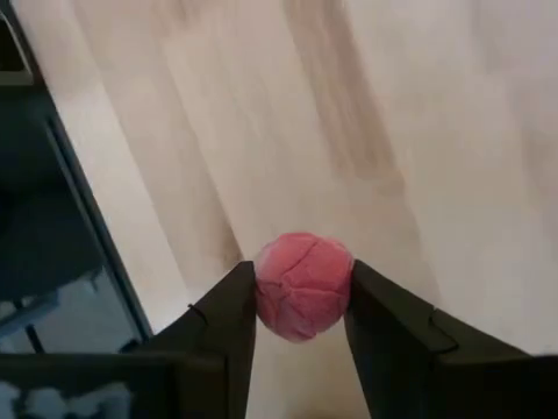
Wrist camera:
As seen in the photo, which lies farther from the camera: the spot at pixel (450, 213) or the spot at pixel (342, 350)?
(A) the spot at pixel (342, 350)
(B) the spot at pixel (450, 213)
=> A
As seen in the photo, which lies farther from the camera: the spot at pixel (166, 77) or the spot at pixel (345, 73)?
(A) the spot at pixel (345, 73)
(B) the spot at pixel (166, 77)
=> B
As seen in the photo, which lies farther from the camera: the spot at pixel (402, 374) or the spot at pixel (131, 313)?
(A) the spot at pixel (131, 313)
(B) the spot at pixel (402, 374)
=> A
What depth would a depth sensor at the camera report for the spot at pixel (243, 374)?
(A) 540 mm
(B) 283 mm
(C) 148 mm
(D) 78 mm
=> D
